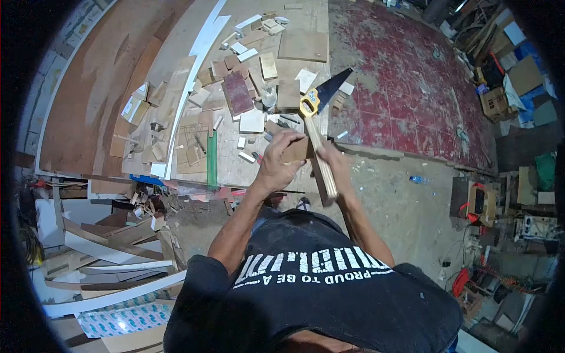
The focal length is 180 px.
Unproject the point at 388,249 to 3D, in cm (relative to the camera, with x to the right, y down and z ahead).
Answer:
(22.9, 16.0, 36.6)

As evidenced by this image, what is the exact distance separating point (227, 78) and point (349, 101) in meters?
1.04

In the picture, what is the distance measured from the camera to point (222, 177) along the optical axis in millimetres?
735

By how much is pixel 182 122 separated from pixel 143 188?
1017mm

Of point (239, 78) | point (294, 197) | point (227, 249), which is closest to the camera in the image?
point (227, 249)

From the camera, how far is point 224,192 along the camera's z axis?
912 millimetres

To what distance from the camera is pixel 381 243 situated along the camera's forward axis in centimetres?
36.6

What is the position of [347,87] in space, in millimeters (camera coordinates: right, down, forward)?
(477, -821, 1366)

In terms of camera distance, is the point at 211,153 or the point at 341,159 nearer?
the point at 341,159

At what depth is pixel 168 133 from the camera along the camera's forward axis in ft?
2.25

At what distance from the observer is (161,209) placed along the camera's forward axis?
1.39m

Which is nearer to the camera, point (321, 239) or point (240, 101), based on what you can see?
point (321, 239)

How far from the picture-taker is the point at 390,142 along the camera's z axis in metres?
1.36

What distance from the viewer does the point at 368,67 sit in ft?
4.49

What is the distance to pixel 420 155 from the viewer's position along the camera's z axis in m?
1.40

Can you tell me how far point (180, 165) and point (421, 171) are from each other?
76.00 inches

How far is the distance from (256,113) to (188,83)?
1.400 ft

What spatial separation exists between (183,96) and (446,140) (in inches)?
90.96

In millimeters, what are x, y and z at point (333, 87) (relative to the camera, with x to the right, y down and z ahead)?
(190, -446, 748)

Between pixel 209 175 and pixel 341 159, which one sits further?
pixel 209 175

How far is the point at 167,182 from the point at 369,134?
1.46m

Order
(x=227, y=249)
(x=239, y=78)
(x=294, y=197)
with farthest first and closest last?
(x=294, y=197), (x=239, y=78), (x=227, y=249)

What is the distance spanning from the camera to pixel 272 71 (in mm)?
733
